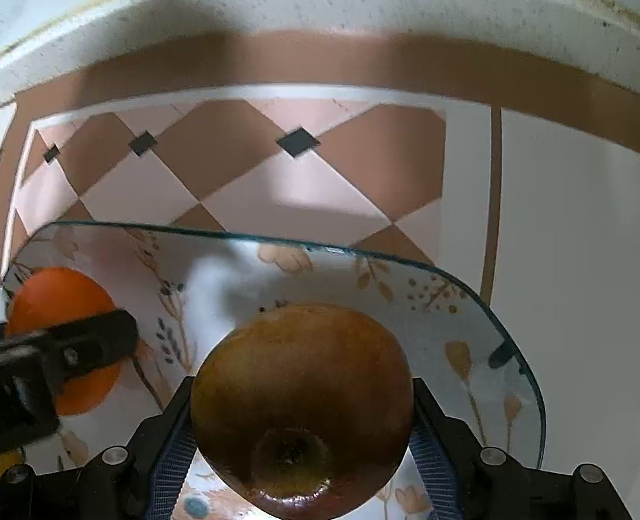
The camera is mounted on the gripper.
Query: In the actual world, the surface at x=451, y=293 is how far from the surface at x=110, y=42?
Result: 216 mm
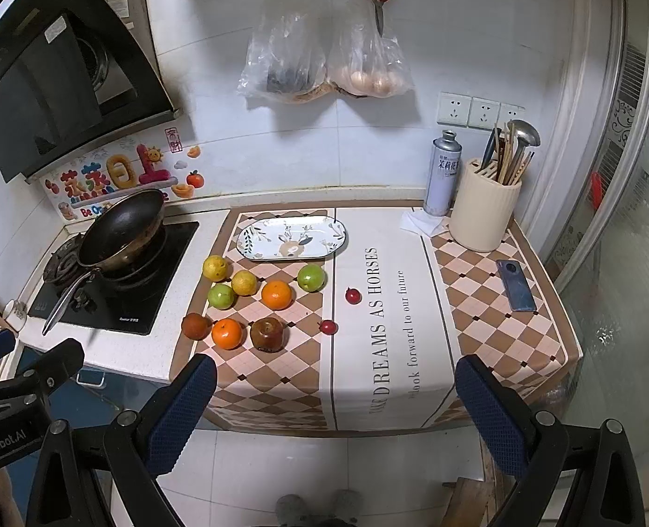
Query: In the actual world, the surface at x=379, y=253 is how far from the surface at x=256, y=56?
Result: 533 mm
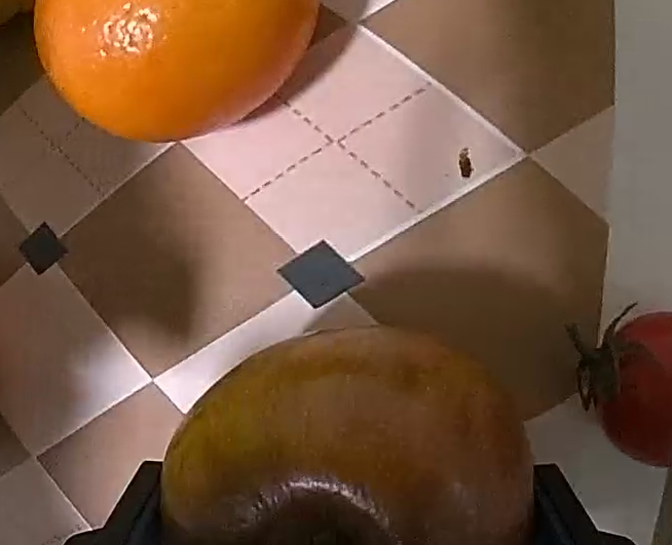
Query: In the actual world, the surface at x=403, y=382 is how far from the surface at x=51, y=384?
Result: 109 mm
